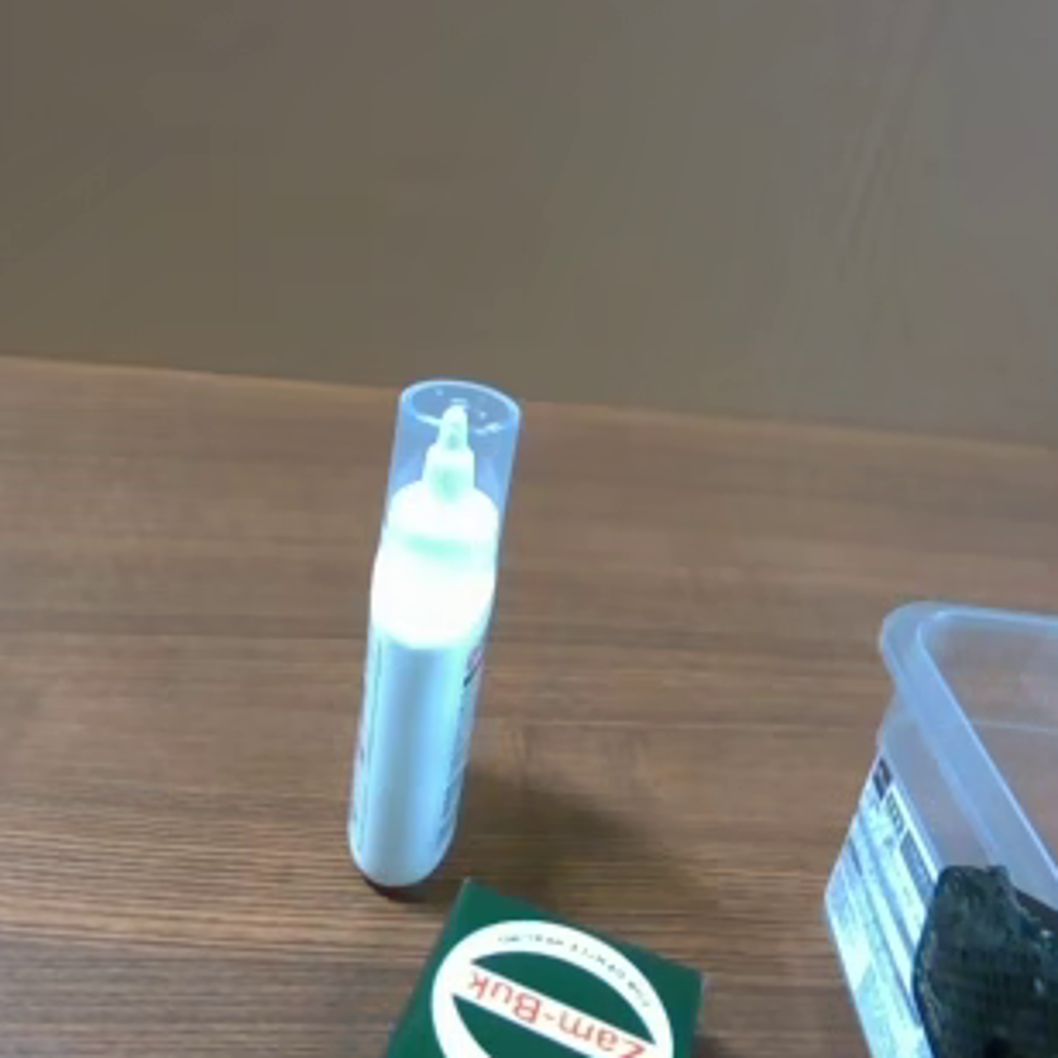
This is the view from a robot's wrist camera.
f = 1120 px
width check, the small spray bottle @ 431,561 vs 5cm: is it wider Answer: No
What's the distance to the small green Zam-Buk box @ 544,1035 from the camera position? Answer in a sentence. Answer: Relative to the camera, the small green Zam-Buk box @ 544,1035 sits at a depth of 25.4cm.
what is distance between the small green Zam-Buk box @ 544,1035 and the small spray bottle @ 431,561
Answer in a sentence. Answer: Going straight from the small green Zam-Buk box @ 544,1035 to the small spray bottle @ 431,561 covers 11.2cm.
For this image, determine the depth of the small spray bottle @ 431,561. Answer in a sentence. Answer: From where the picture was taken, the small spray bottle @ 431,561 is about 27.2cm away.
